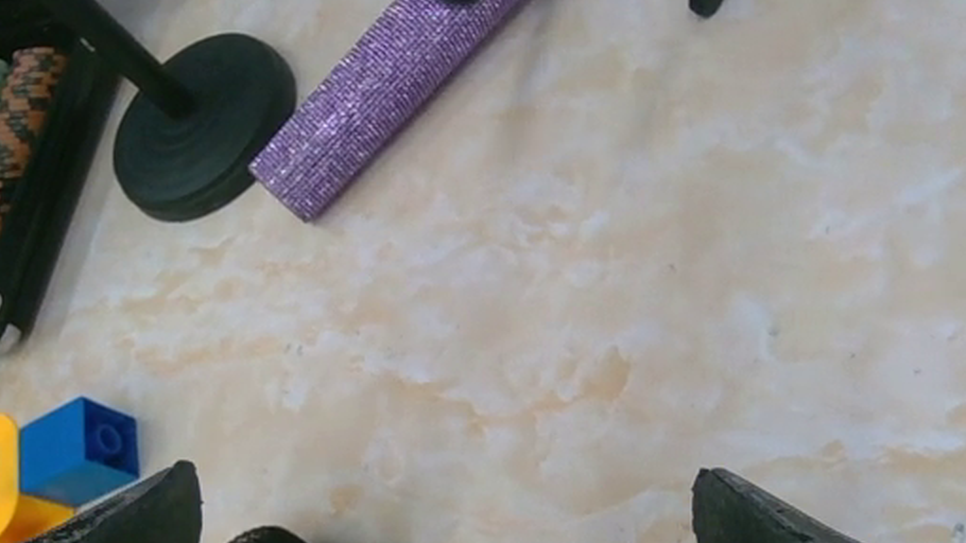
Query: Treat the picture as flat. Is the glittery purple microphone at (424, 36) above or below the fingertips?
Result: Above
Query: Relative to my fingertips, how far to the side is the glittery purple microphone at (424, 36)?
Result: 1.4 cm to the left
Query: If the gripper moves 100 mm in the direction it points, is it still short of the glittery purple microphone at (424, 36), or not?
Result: Yes
